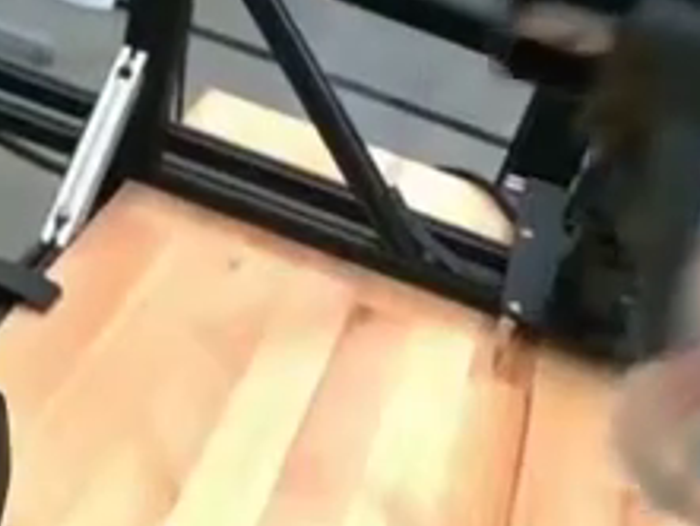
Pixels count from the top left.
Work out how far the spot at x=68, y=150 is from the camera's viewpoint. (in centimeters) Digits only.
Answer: 79.3
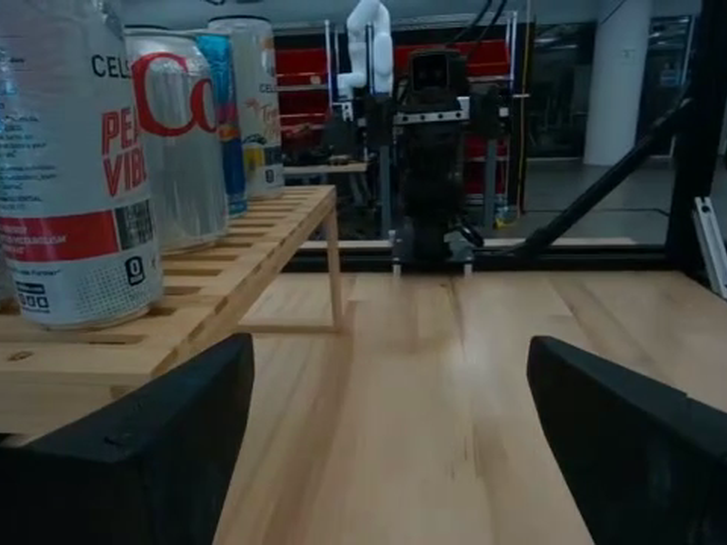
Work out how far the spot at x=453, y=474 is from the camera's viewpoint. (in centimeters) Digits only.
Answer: 34.3
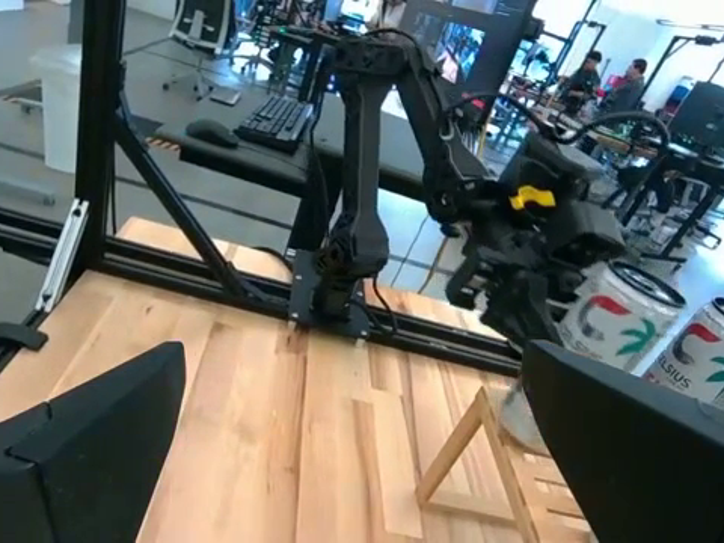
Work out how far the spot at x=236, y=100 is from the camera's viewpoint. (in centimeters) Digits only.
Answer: 137.1
